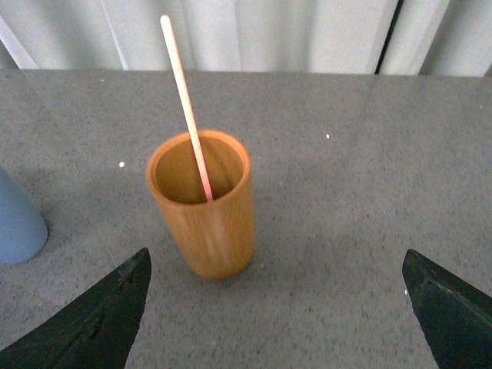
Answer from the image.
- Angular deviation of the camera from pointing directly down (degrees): 38
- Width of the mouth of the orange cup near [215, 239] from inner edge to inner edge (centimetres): 7
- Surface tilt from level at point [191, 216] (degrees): 89
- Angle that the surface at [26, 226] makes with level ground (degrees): 82
